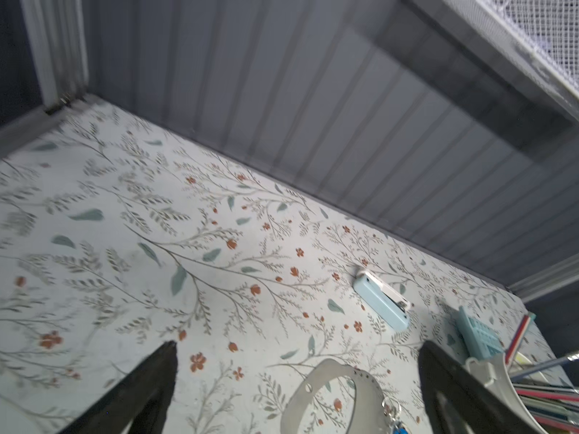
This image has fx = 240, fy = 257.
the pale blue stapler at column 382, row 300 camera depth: 15.6 in
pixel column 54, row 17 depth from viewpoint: 14.3 in
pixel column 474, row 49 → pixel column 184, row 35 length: 17.6 in
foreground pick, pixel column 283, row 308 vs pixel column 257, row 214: pixel column 283, row 308
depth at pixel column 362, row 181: 21.0 in
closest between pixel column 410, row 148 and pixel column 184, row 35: pixel column 184, row 35
